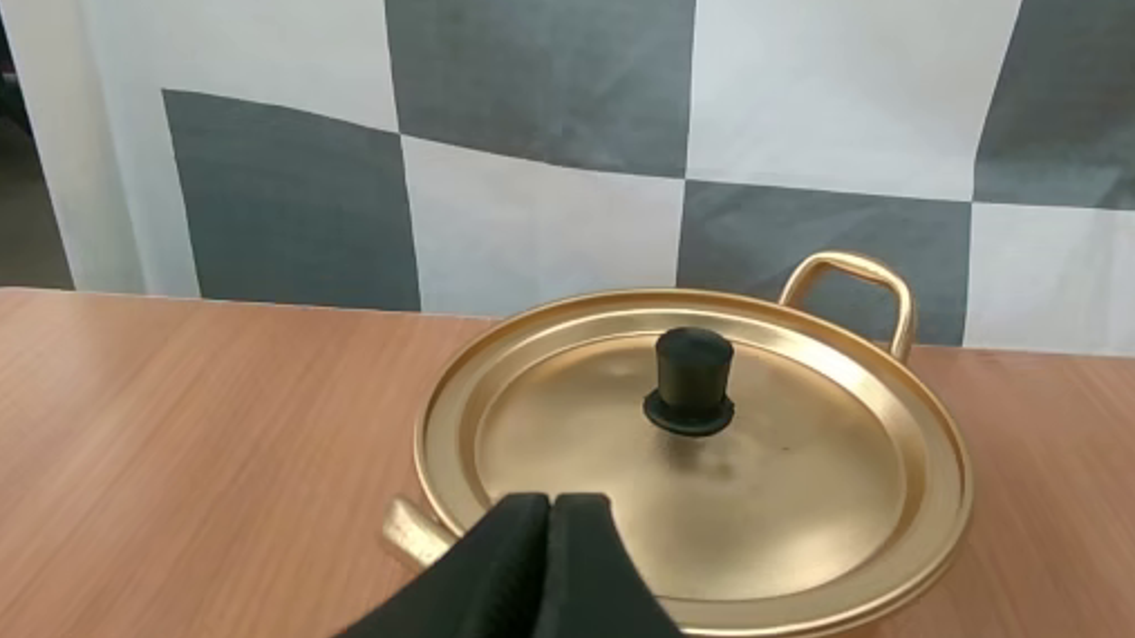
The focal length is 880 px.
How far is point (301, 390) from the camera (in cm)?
39.4
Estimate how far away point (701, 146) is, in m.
0.446
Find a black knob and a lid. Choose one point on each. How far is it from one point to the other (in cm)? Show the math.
Black knob: at (690, 406), depth ≈ 26.4 cm
Lid: at (780, 468), depth ≈ 25.4 cm
Offset in the image plane ≈ 3.1 cm
Depth offset = 26.4 - 25.4 = 1.0 cm
Distance = √(offset in the image plane² + depth offset²) = √(3.1² + 1.0²) = 3.3 cm
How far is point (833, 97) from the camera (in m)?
0.443
